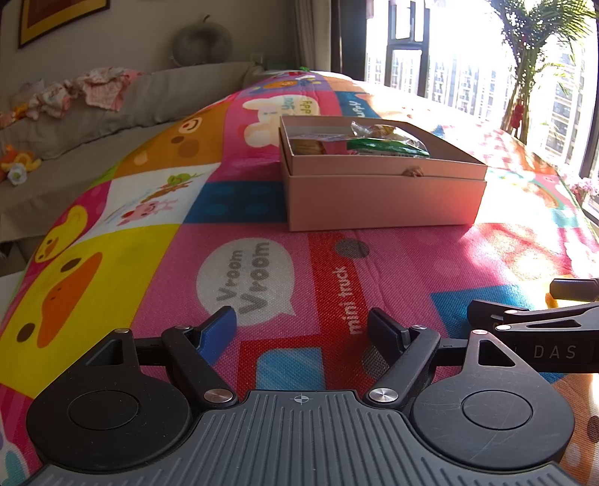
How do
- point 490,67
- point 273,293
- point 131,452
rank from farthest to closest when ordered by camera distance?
point 490,67 > point 273,293 > point 131,452

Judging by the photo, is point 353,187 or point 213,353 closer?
point 213,353

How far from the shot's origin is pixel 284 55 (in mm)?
1323

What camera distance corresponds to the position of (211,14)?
108.3cm

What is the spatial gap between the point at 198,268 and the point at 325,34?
124.2cm

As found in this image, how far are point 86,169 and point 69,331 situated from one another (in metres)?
0.88

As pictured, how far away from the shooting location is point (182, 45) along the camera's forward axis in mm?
1095

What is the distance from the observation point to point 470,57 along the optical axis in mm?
1762

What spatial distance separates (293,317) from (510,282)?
186 millimetres

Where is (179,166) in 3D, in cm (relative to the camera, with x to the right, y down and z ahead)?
(-19.4, -12.9, 40.3)

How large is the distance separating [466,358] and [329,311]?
105mm

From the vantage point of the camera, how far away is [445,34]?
1952mm

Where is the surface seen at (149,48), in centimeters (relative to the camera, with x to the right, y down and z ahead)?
(-81.6, -107.2, 105.7)

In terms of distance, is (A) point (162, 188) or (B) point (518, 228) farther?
(A) point (162, 188)

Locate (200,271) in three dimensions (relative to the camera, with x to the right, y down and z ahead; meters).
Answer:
(-0.075, 0.018, 0.198)

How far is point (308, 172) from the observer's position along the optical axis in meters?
0.21

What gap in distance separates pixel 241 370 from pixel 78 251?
230 mm

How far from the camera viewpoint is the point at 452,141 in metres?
0.45

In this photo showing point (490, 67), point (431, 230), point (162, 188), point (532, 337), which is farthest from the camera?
point (490, 67)

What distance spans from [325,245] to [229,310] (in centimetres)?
11.3

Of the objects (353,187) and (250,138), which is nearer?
(353,187)

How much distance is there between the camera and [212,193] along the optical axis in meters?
0.30

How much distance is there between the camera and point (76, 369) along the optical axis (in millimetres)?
57
